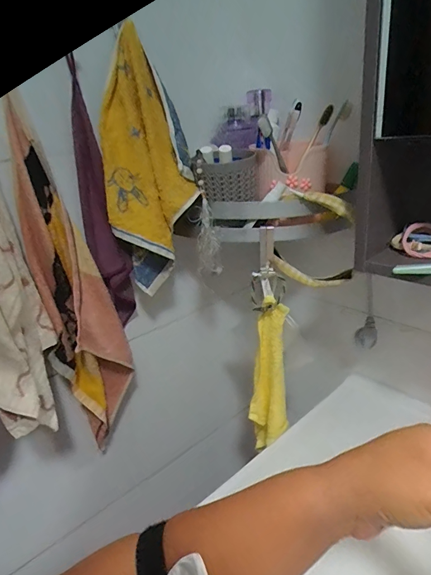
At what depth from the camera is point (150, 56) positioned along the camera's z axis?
48.5 cm

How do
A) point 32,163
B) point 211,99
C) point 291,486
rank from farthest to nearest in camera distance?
point 211,99 → point 32,163 → point 291,486

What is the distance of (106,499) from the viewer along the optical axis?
0.680 meters

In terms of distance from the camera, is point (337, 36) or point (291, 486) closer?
point (291, 486)

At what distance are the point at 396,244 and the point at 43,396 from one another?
497mm

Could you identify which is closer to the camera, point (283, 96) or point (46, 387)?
point (46, 387)

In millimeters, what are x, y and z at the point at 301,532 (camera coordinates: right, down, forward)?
(58, 165, 258)

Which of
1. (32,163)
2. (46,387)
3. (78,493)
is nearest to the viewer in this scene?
(32,163)

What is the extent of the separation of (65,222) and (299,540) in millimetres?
405

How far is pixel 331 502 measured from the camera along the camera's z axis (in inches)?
9.80

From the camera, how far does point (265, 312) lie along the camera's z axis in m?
0.567

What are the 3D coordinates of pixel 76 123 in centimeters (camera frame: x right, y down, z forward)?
(-16.5, -19.5, 45.5)

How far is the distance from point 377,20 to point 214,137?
28.8cm

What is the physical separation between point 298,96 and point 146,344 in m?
0.524

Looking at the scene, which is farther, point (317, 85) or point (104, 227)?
point (317, 85)

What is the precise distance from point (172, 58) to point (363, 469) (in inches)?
20.40

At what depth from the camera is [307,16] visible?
631 mm

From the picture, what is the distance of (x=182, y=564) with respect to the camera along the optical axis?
0.252m

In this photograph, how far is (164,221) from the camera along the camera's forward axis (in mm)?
525

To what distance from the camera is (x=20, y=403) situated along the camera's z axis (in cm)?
42.9

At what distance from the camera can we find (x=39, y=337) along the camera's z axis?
490mm

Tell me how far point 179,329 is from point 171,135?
1.162 ft

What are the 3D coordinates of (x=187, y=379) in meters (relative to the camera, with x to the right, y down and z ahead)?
(-0.058, 0.190, 0.793)
